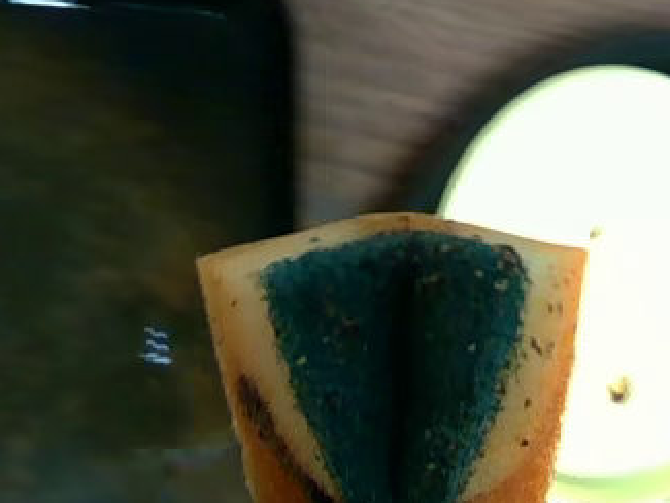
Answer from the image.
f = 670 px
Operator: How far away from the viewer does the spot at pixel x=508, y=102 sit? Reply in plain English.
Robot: From the lens, the spot at pixel x=508, y=102 is about 28.8 cm away.
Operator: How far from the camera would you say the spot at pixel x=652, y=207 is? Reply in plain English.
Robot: The depth of the spot at pixel x=652, y=207 is 29.7 cm.
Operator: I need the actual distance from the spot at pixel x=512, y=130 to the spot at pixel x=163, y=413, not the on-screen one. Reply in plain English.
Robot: The segment joining the spot at pixel x=512, y=130 and the spot at pixel x=163, y=413 has a length of 17.1 cm.
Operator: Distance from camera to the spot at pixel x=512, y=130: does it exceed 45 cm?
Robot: no
